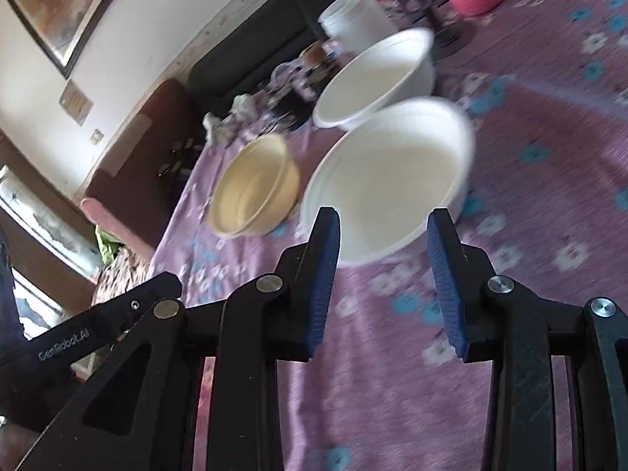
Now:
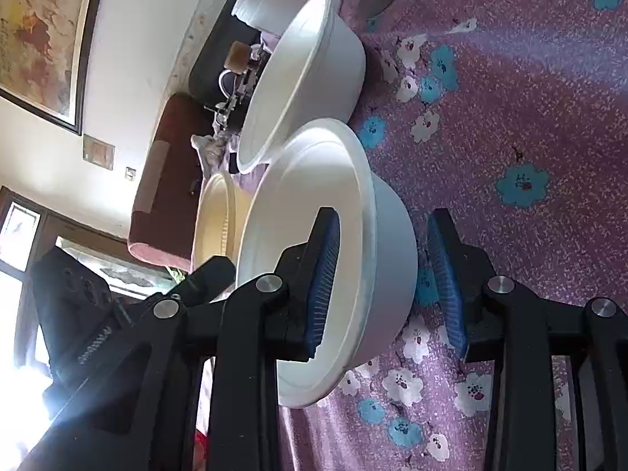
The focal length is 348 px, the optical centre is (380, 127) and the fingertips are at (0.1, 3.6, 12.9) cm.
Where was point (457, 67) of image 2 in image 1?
[505, 93]
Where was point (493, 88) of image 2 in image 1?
[523, 107]
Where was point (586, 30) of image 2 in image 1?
[578, 88]
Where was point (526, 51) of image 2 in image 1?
[546, 91]
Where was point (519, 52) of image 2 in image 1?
[542, 91]
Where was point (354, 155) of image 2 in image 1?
[458, 122]
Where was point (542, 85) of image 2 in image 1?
[552, 107]
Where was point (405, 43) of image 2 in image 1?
[470, 76]
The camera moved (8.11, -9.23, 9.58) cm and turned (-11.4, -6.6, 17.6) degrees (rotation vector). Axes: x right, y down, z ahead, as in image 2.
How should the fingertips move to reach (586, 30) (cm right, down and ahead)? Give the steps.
Match in image 1: (578, 88)
Lens distortion: too large to triangulate
Depth ~ 12.8 cm
Right of the camera ~ 9.0 cm
Down from the camera ~ -4.2 cm
Offset = (right, down, depth) - fingertips = (9.0, -4.2, 12.8) - (0.1, 3.6, 12.9) = (8.9, -7.8, -0.1) cm
Between the fingers? no
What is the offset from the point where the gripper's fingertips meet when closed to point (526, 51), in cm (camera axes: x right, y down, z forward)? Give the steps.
Match in image 1: (546, 91)
Lens distortion: too large to triangulate
Depth ~ 14.3 cm
Right of the camera ~ 6.5 cm
Down from the camera ~ -3.4 cm
Offset = (right, down, depth) - fingertips = (6.5, -3.4, 14.3) - (0.1, 3.6, 12.9) = (6.4, -7.0, 1.4) cm
Between the fingers? no
